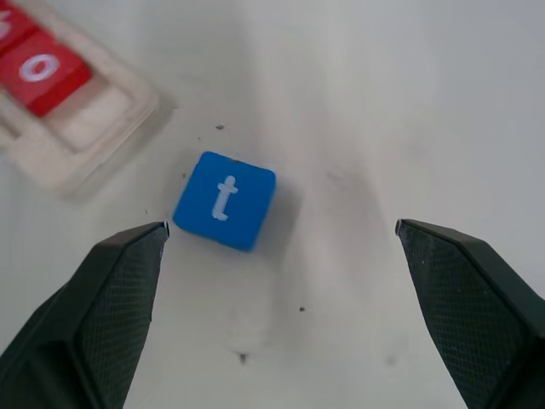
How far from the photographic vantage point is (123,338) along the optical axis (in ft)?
0.233

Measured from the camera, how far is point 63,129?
0.497 feet

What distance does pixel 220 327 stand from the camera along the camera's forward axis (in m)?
0.135

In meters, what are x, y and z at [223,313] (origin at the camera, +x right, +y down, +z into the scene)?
(-0.018, 0.044, 0.137)

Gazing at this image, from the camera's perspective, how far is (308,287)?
141 mm

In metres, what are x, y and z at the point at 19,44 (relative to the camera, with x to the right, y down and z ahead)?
(-0.120, -0.077, 0.160)

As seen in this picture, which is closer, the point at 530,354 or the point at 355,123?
the point at 530,354

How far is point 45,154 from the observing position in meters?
0.147

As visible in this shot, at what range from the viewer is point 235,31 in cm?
18.4

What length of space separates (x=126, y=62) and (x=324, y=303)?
152 millimetres

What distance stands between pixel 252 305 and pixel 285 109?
0.095m

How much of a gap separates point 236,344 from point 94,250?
0.259 ft

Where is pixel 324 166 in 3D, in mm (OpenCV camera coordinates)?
(27, -18, 158)

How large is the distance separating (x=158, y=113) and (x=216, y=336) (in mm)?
107

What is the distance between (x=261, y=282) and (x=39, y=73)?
0.141 meters

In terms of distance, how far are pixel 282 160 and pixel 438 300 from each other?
9.6 centimetres

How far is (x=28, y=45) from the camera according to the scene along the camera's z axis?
160 millimetres

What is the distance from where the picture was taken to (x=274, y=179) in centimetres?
13.7

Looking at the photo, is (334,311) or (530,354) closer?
(530,354)

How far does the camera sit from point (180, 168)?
15.6 cm
